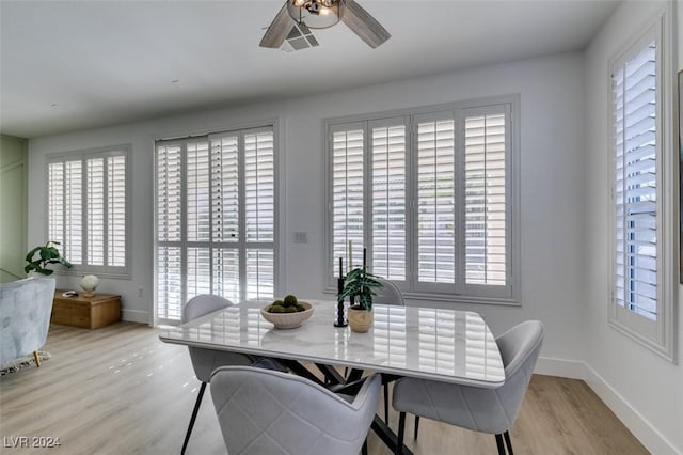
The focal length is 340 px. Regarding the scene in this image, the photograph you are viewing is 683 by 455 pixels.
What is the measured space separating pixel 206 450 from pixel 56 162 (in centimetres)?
528

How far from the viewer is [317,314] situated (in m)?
2.06

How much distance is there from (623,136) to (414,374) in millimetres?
2098

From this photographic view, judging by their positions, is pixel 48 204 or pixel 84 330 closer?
pixel 84 330

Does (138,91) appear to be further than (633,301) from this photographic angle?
Yes

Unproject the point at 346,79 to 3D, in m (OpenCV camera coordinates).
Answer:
(0.05, -1.43, 3.26)

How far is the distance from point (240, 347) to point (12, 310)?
2649 mm

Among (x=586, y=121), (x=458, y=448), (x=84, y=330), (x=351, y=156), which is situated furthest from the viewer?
(x=84, y=330)

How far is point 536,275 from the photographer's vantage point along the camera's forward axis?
287 cm

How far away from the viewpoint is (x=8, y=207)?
510 centimetres

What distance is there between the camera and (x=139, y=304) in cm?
463

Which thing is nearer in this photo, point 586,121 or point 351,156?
point 586,121

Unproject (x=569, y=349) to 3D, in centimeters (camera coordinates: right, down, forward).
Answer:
(189, 101, 280)

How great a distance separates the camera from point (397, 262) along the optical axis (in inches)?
129

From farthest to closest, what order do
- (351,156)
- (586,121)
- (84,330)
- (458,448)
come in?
(84,330)
(351,156)
(586,121)
(458,448)

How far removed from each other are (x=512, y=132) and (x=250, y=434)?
115 inches

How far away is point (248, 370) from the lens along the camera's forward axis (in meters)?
1.07

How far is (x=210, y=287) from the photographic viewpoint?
4125 millimetres

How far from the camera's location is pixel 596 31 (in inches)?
96.9

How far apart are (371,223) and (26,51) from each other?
126 inches

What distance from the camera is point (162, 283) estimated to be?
4449mm

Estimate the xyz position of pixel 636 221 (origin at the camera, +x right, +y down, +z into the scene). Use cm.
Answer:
(175, -3, 200)

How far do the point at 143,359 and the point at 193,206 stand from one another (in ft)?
5.94
